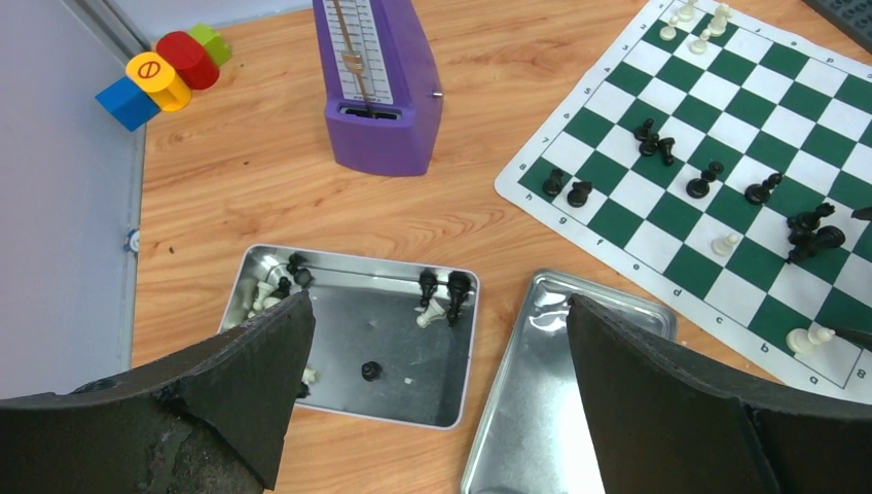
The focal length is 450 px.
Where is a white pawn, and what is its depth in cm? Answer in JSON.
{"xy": [803, 339], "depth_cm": 33.9}
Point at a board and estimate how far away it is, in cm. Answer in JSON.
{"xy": [761, 103], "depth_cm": 42.9}
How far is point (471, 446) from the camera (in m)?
0.33
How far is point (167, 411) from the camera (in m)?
0.07
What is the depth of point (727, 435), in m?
0.07
